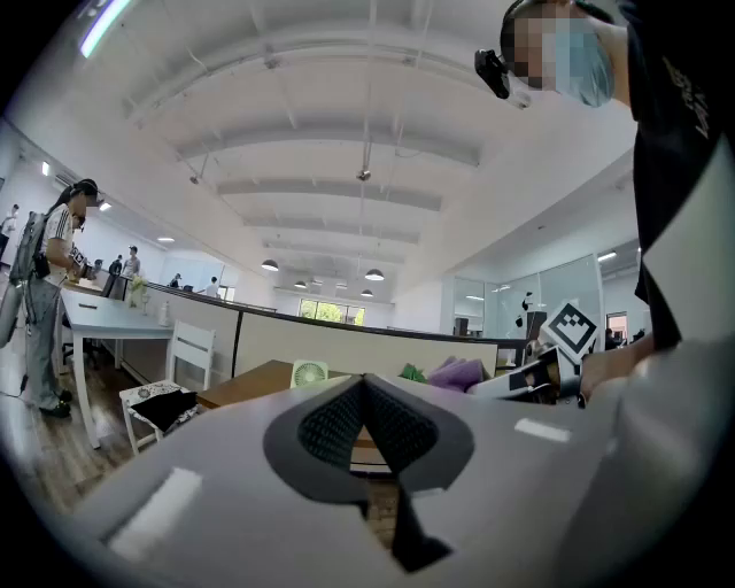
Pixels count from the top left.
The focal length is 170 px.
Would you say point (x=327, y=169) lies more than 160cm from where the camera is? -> yes
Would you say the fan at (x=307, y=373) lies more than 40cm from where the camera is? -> yes
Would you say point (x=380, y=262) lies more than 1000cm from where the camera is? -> no
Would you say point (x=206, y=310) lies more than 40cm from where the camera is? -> yes
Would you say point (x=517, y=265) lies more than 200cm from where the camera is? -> yes
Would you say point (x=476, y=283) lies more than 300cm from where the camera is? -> yes
